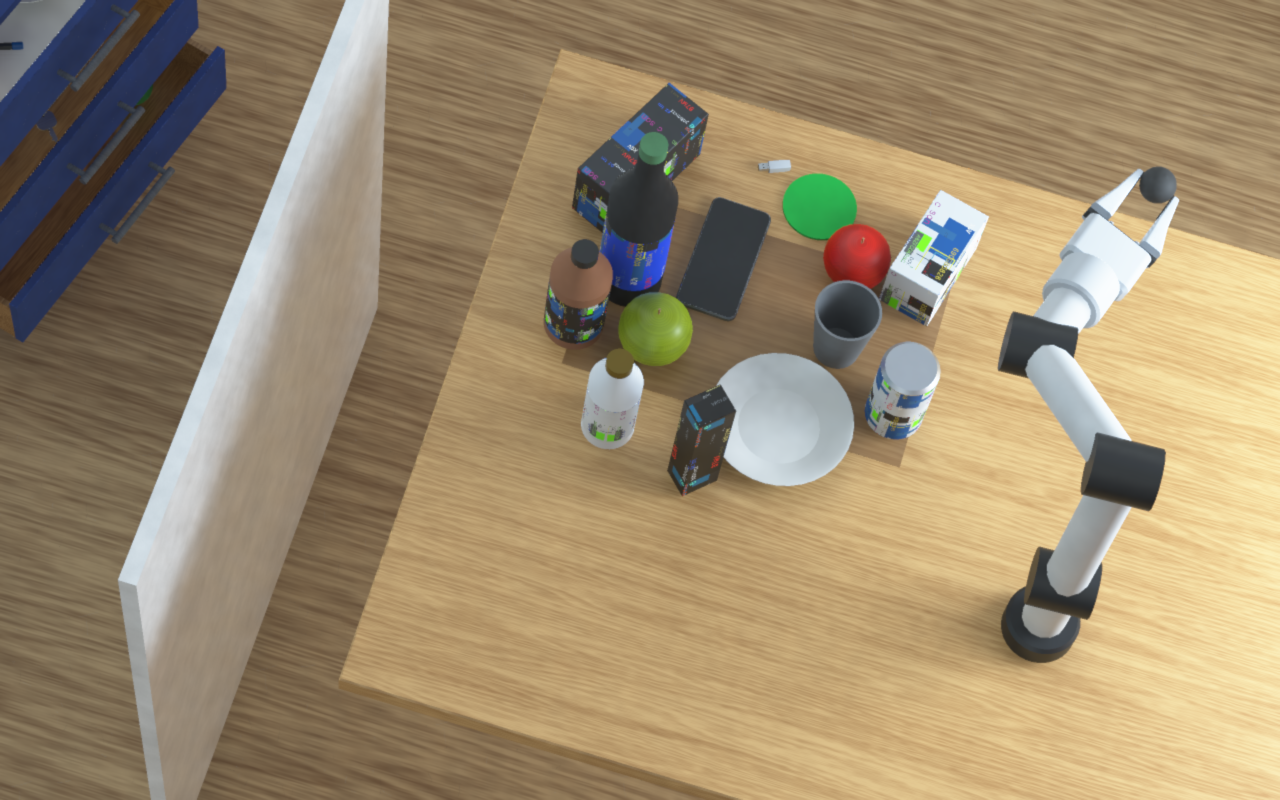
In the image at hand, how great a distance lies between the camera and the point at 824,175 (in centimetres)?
365.3

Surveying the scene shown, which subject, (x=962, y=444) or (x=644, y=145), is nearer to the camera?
(x=644, y=145)

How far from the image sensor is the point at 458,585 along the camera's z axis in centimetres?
339.1

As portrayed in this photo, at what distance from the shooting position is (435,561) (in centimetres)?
340.1

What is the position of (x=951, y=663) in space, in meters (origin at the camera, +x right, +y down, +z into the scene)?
(0.339, 0.287, 3.405)

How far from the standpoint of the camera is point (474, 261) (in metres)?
4.495

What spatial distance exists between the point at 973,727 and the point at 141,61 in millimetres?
1542

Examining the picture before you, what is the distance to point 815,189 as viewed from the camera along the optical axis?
3644mm

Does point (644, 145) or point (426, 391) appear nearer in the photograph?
point (644, 145)

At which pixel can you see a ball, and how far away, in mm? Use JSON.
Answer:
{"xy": [1158, 185], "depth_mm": 3330}

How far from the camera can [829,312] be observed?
3.535 meters

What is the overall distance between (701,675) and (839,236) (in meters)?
0.540

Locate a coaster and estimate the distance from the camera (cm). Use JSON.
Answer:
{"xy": [818, 206], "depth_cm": 363.4}

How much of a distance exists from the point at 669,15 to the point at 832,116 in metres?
0.293

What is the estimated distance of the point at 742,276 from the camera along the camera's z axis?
140.94 inches

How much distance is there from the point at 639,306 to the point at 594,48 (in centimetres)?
126.5

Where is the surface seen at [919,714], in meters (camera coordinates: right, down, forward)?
(0.302, 0.340, 3.376)

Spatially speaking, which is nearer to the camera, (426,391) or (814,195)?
(814,195)

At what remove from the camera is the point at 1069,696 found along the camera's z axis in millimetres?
3401
